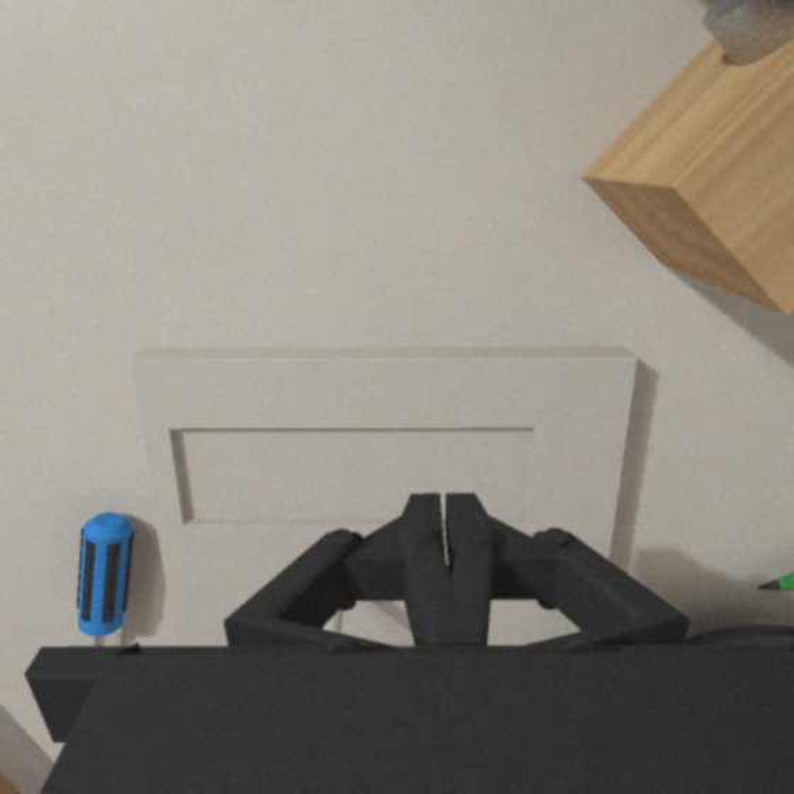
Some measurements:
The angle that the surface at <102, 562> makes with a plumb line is 84 degrees.
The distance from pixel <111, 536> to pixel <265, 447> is 6.7 cm.
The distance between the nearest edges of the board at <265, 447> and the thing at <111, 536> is 1.2 cm.
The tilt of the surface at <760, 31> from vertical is 30 degrees.
